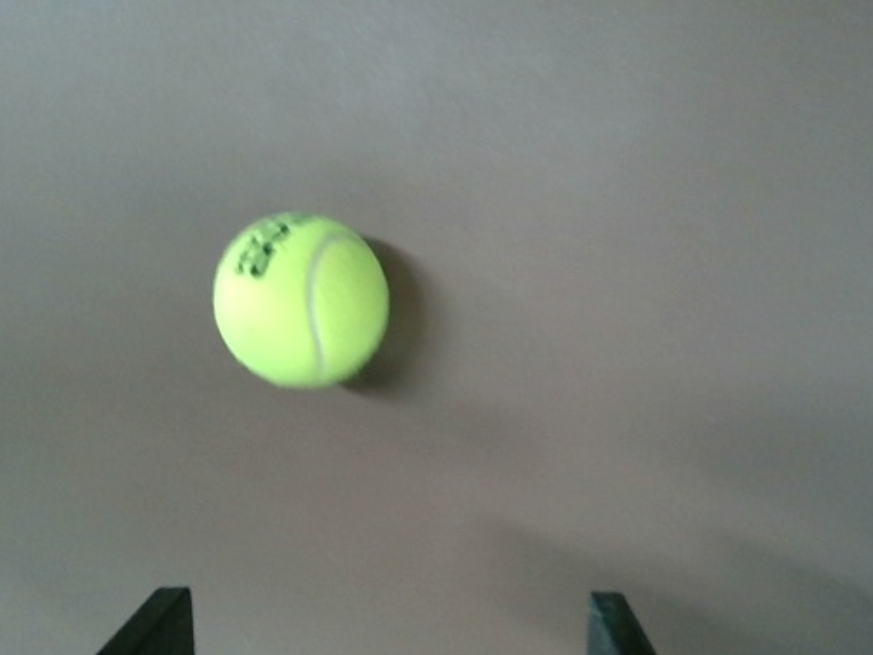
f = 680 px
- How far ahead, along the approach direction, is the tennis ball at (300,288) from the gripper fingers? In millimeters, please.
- About 78 mm
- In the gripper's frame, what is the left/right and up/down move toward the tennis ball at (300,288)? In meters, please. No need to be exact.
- Left: 0.04 m and up: 0.08 m
